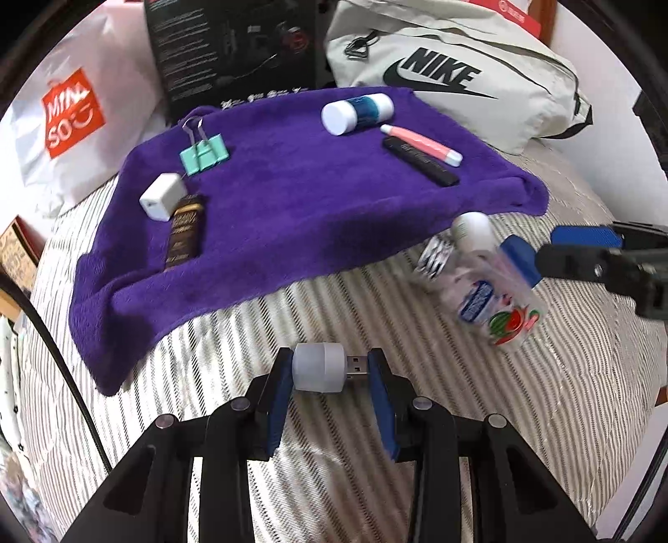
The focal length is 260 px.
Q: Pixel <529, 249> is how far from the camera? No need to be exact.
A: 13cm.
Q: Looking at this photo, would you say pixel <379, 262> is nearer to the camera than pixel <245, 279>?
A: No.
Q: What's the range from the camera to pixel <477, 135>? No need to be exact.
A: 25cm.
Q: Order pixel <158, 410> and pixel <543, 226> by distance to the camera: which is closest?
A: Pixel <158, 410>.
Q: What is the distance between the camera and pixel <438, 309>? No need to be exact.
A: 14cm.
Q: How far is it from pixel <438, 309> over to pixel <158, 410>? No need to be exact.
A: 17cm.
